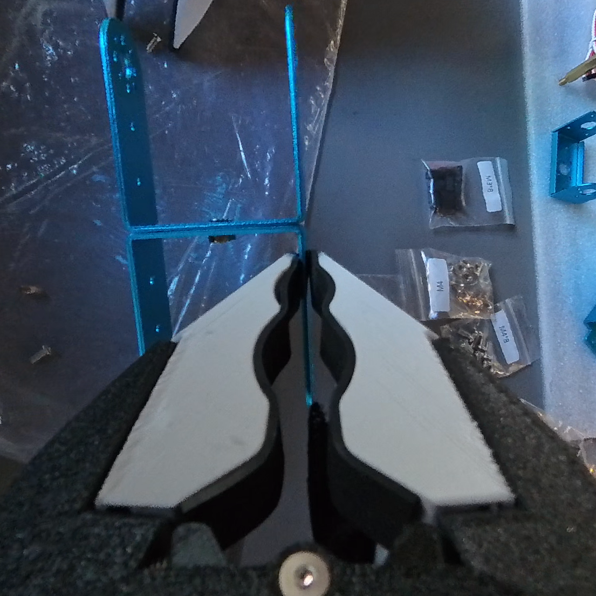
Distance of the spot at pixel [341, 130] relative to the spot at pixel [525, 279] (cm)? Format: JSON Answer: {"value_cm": 14.0}
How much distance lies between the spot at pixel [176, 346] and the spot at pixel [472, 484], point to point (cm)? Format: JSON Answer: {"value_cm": 6.3}
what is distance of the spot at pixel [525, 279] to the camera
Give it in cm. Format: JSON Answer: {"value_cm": 25.6}
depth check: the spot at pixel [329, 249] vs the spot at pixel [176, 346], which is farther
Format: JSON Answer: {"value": "spot at pixel [329, 249]"}
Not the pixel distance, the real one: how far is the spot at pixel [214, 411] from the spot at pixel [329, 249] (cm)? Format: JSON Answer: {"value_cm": 15.6}
